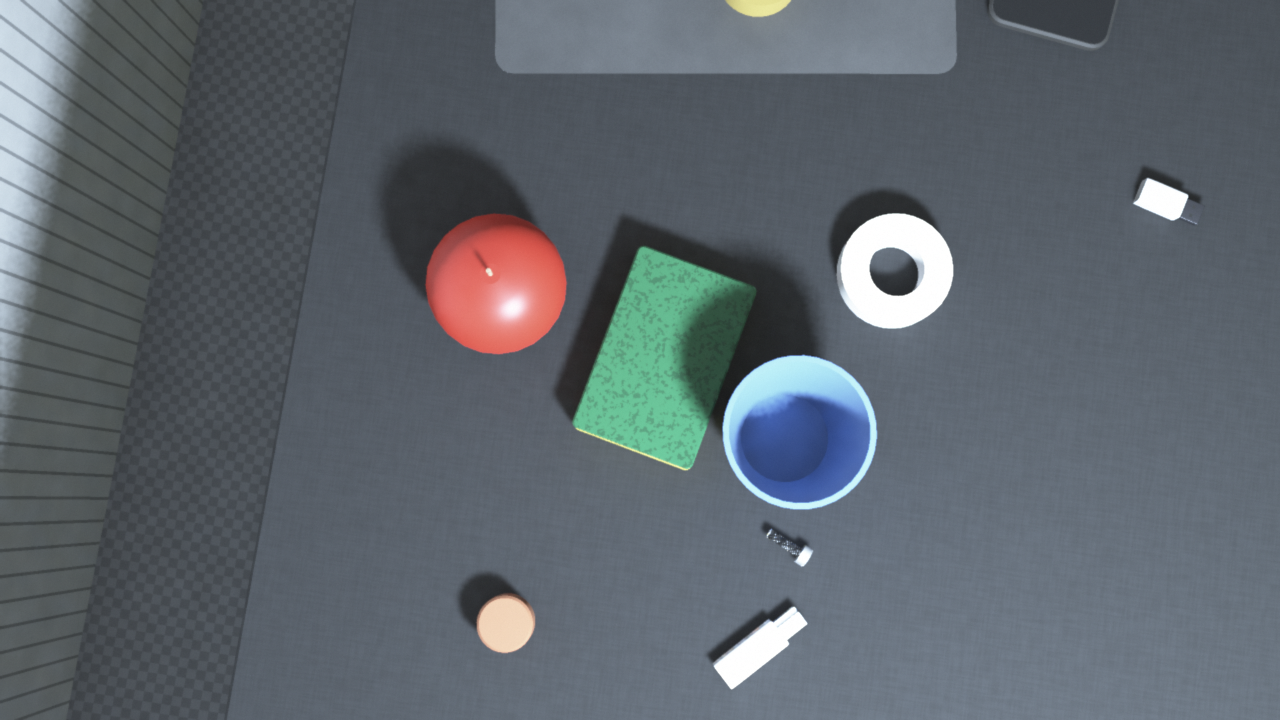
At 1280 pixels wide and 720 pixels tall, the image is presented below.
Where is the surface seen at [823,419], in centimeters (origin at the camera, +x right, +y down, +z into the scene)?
(10.5, 3.4, 82.0)

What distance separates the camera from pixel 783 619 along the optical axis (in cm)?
80.4

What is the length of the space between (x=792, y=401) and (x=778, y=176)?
13.2 cm

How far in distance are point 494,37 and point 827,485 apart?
326 millimetres

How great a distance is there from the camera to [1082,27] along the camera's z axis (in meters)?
0.84

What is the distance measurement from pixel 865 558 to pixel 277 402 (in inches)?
32.85

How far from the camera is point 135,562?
1463mm

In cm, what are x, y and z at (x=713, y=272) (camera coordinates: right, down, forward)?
(4.1, -4.9, 80.7)

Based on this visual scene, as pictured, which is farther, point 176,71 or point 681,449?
point 176,71

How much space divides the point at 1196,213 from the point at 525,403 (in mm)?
402

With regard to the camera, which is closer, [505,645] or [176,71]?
[505,645]

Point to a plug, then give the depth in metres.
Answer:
[758,647], 0.800 metres

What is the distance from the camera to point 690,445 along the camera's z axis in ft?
2.62

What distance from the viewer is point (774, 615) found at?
2.667 feet

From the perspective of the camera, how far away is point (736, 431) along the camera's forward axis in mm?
789

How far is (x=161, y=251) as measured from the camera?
1494 millimetres

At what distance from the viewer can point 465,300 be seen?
0.76m
